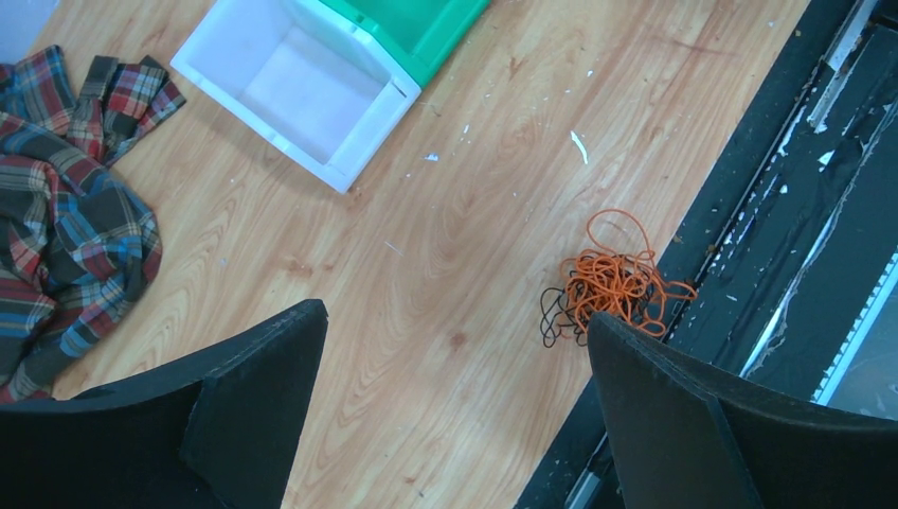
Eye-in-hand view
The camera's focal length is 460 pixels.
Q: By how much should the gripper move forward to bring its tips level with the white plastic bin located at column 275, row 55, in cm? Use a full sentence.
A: The remaining forward travel before the fingers are even with the white plastic bin located at column 275, row 55 is 37.5 centimetres.
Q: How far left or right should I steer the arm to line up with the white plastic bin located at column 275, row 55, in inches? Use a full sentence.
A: Measured left/right from the fingertips, the white plastic bin located at column 275, row 55 sits 7.6 inches left.
